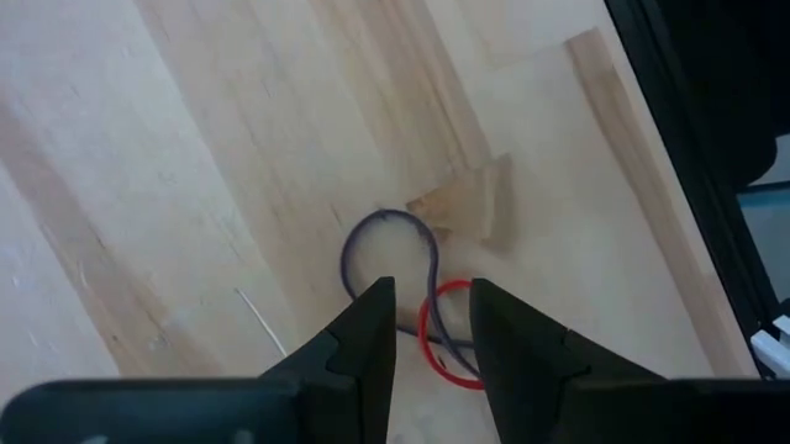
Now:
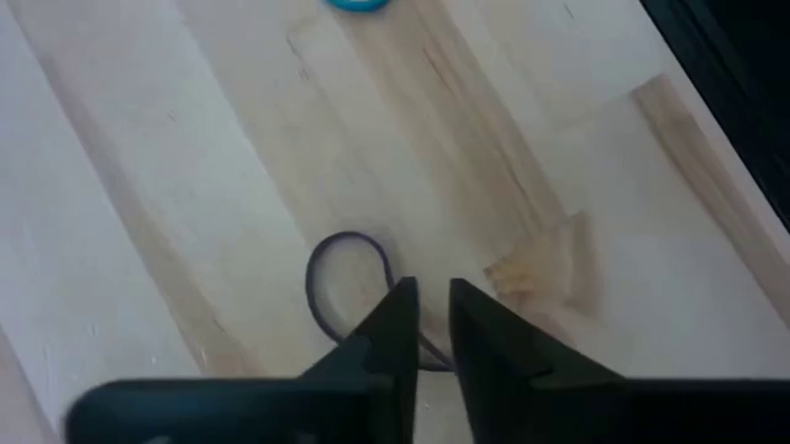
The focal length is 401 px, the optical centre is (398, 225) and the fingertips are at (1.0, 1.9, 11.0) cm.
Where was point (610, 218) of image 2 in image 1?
[533, 165]
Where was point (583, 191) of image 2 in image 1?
[511, 137]
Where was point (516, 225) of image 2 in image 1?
[443, 162]
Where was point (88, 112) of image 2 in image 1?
out of view
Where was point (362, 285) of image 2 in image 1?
[275, 207]
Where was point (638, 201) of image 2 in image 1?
[561, 150]
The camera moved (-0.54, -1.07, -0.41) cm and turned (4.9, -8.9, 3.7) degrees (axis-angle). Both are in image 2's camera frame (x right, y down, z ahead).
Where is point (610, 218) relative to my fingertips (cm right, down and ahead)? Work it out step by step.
In image 1: (533, 165)
Lens distortion: small
Corrected for the turn = (533, 165) rotated by (-4.9, 8.9, -3.7) degrees = (602, 186)
Shift in y = 186 - 218 = -32 px
Pixels from centre = 186 - 225 = -39 px
Depth = (focal length * move down - pixels from centre * move ahead) / shift = (401 * (-1.07) - (-39) * (-0.41)) / (-32) = (-429.07 - 15.99) / (-32) = -445.06 / (-32) = 13.9 cm
Right of the camera = (x - centre x) * depth / focal length = (610 - 398) * 13.9 / 401 = 7.3 cm
Down from the camera = (y - centre y) * depth / focal length = (218 - 225) * 13.9 / 401 = -0.2 cm
Offset = (right, down, depth) - fingertips = (7.3, -0.2, 13.9) - (1.0, 1.9, 11.0) = (6.3, -2.1, 2.9) cm
Between the fingers? no
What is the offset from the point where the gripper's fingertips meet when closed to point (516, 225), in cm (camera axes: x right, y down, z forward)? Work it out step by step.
In image 1: (443, 162)
Lens distortion: small
Corrected for the turn = (443, 162) rotated by (-4.9, 8.9, -3.7) degrees = (504, 191)
Shift in y = 191 - 225 = -34 px
Pixels from centre = 191 - 225 = -34 px
Depth = (focal length * move down - pixels from centre * move ahead) / shift = (401 * (-1.07) - (-34) * (-0.41)) / (-34) = (-429.07 - 13.94) / (-34) = -443.01 / (-34) = 13.0 cm
Right of the camera = (x - centre x) * depth / focal length = (516 - 398) * 13.0 / 401 = 3.8 cm
Down from the camera = (y - centre y) * depth / focal length = (225 - 225) * 13.0 / 401 = 0.0 cm
Offset = (right, down, depth) - fingertips = (3.8, 0.0, 13.0) - (1.0, 1.9, 11.0) = (2.8, -1.9, 2.0) cm
Between the fingers? no
